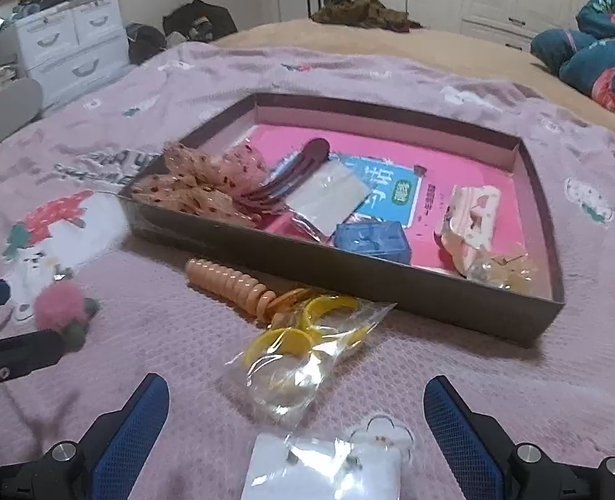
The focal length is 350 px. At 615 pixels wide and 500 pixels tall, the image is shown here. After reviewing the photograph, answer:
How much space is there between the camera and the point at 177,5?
1.874 meters

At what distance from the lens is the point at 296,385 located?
0.487 ft

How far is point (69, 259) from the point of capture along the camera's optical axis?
0.231m

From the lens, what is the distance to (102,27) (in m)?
1.125

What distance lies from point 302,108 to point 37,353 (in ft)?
1.136

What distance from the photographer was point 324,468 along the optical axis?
0.405 feet

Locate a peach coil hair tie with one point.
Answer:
[231, 283]

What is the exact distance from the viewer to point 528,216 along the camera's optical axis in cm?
24.4

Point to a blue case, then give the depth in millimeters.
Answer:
(373, 242), 201 millimeters

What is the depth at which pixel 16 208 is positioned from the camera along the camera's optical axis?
297 millimetres

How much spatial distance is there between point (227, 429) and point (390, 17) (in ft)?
4.968

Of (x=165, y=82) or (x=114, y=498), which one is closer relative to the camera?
(x=114, y=498)

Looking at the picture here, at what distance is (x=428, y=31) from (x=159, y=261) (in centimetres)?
153.4

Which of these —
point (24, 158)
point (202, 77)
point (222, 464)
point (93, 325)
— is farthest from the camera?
point (202, 77)

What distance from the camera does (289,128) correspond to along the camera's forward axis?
0.379 meters

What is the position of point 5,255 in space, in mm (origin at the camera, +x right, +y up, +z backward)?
(-280, 4, -236)

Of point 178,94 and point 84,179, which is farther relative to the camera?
point 178,94

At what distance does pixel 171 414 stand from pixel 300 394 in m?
0.066

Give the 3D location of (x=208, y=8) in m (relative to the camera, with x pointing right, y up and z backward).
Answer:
(-0.635, 1.651, -1.880)

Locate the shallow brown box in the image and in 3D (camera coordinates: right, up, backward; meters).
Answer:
(498, 311), at (0.103, -0.030, -0.166)

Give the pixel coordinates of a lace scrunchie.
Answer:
(197, 185)
